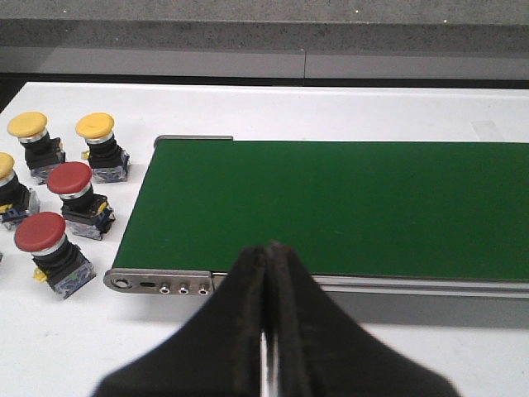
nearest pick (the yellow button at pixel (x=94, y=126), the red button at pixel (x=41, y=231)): The red button
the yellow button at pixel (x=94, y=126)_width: 4 centimeters
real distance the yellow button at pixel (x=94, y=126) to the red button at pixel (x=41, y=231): 13 centimeters
